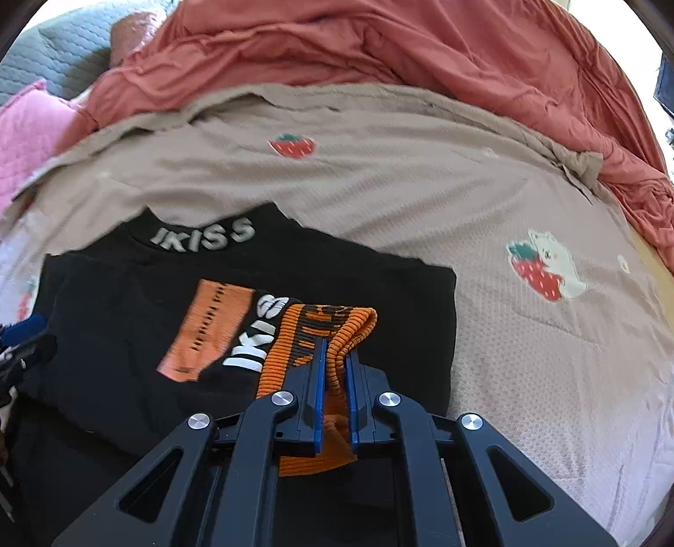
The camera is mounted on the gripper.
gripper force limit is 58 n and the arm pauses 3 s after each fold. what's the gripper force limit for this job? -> the gripper force limit is 58 n.
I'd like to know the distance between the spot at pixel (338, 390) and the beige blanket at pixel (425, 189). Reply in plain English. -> Going straight from the spot at pixel (338, 390) to the beige blanket at pixel (425, 189) covers 22 centimeters.
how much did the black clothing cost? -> can't tell from the photo
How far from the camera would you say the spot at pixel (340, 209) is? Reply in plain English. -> Measured from the camera, the spot at pixel (340, 209) is 23 centimeters away.
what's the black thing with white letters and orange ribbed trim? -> it's a piece of clothing, like a sweater or long-sleeved top.
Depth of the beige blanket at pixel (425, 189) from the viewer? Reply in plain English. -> The range from the camera to the beige blanket at pixel (425, 189) is 25 centimeters.
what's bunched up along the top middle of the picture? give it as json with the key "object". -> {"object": "crumpled coral-red blanket"}
